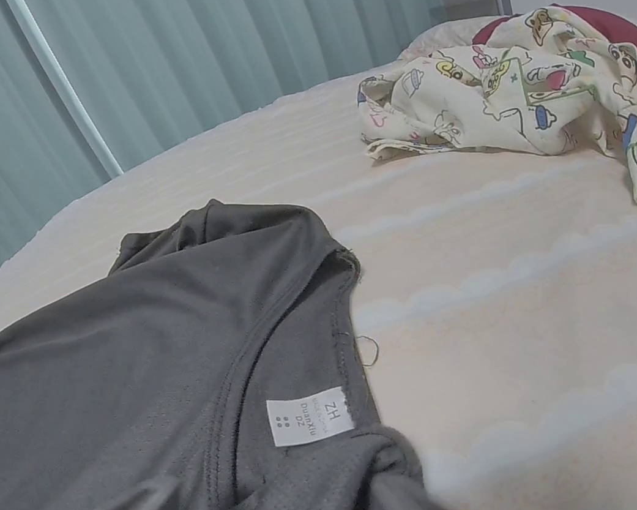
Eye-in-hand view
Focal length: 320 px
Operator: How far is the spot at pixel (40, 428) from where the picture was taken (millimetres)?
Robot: 135 mm
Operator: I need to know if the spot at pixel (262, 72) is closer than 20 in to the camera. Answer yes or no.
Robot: no
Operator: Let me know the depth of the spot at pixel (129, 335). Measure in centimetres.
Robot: 18.6 cm
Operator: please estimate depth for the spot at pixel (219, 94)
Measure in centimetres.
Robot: 130.5 cm
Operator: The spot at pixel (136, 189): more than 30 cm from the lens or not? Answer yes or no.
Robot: yes
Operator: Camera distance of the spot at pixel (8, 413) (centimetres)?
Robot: 15.3 cm
